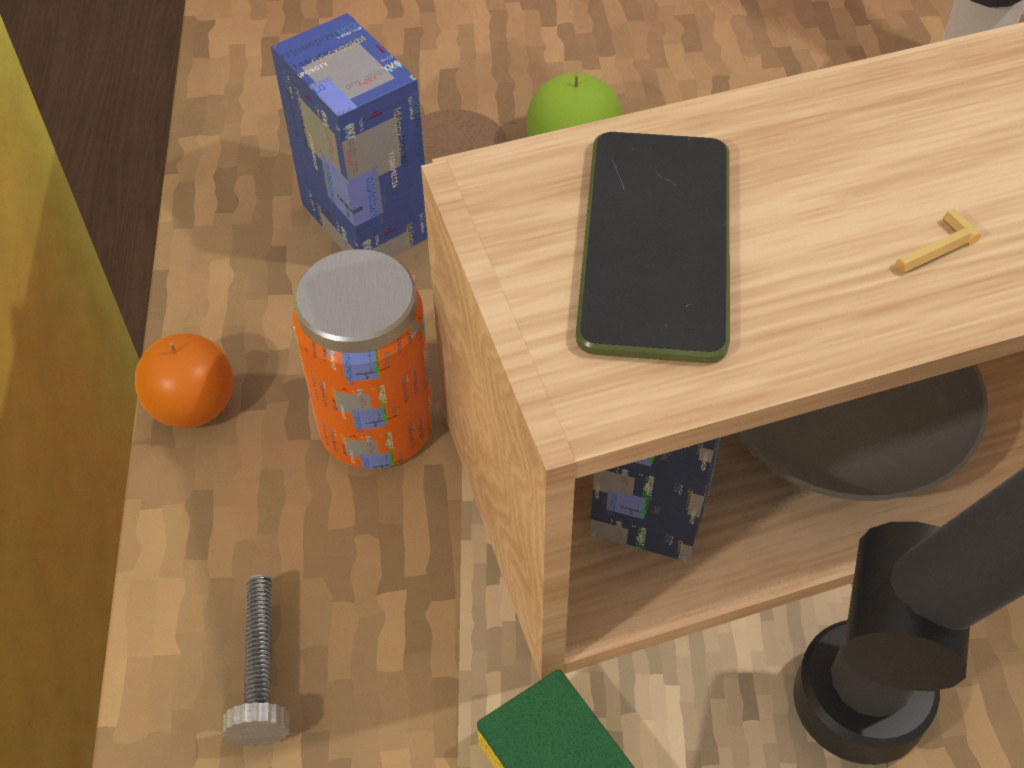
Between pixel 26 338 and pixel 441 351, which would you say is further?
pixel 26 338

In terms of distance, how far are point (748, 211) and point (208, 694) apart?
1.418 ft

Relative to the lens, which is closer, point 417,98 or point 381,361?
point 381,361

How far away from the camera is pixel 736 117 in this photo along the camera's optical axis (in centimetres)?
72.1

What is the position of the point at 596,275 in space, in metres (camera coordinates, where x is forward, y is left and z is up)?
(0.638, -0.043, 0.055)

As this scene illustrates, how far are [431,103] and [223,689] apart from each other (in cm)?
54.9

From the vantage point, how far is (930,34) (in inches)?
44.89

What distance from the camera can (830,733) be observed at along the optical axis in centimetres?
72.0

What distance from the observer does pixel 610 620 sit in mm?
776

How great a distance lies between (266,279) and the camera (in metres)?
0.969

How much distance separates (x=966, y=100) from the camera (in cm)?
72.8

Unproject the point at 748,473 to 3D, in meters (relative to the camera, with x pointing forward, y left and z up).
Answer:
(0.840, -0.159, -0.060)

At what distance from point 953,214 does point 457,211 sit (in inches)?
10.37

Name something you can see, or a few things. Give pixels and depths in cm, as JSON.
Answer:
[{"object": "hex key", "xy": [943, 244], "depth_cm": 64.9}, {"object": "bolt", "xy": [256, 708], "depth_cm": 72.1}]

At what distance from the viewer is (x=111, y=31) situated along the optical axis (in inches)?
102.64

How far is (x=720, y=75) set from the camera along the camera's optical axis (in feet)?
3.638

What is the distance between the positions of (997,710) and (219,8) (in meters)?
0.893

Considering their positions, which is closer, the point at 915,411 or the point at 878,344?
the point at 878,344
